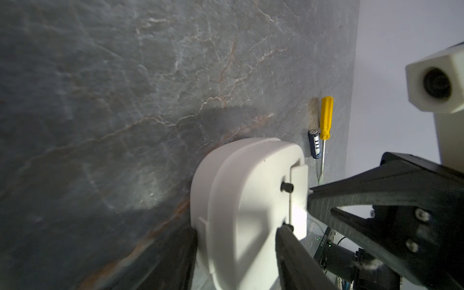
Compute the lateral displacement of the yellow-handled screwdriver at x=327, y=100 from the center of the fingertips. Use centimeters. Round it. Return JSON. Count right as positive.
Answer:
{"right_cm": 15}
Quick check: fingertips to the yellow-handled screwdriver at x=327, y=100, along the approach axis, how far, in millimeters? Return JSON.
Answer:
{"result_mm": 197}
